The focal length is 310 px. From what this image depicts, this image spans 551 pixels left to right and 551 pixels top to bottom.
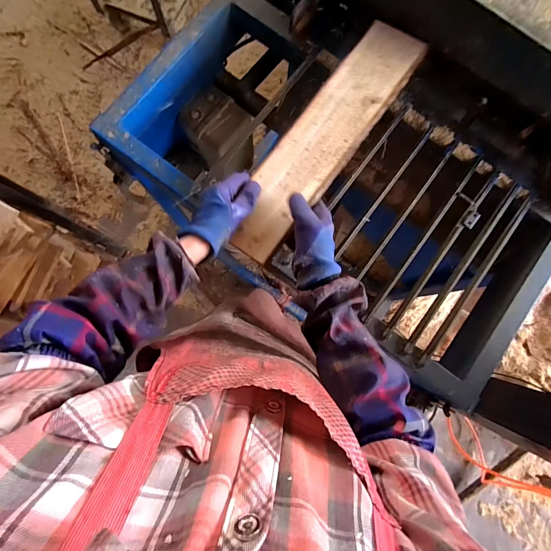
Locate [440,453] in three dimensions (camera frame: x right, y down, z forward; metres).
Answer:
(0.732, 0.788, 1.388)

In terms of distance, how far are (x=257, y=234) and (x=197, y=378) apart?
266 mm

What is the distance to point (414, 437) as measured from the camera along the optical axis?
34.2 cm

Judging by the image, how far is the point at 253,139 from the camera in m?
0.831

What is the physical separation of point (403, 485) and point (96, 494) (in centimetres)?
23.6

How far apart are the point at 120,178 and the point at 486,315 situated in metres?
0.842

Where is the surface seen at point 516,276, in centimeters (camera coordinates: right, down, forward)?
(47.1, 0.1, 61.1)

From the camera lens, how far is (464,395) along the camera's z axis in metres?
0.548

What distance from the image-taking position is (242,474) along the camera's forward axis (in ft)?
0.650

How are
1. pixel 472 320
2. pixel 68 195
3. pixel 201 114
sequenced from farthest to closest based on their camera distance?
1. pixel 68 195
2. pixel 201 114
3. pixel 472 320

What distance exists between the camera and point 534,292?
22.74 inches

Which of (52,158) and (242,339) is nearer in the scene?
(242,339)

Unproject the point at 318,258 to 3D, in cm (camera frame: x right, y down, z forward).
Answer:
(5.7, -2.3, 41.2)

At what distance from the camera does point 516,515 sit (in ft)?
4.388

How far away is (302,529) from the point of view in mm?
174

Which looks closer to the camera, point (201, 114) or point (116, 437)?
point (116, 437)

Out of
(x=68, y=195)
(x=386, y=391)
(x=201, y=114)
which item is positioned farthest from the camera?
(x=68, y=195)

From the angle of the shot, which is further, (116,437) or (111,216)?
(111,216)

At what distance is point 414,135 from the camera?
62.1 centimetres

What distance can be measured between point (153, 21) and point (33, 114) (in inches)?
29.37

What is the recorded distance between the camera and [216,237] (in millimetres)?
431

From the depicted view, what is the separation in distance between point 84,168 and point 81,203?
0.551 feet

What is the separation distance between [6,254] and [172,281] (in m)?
0.497
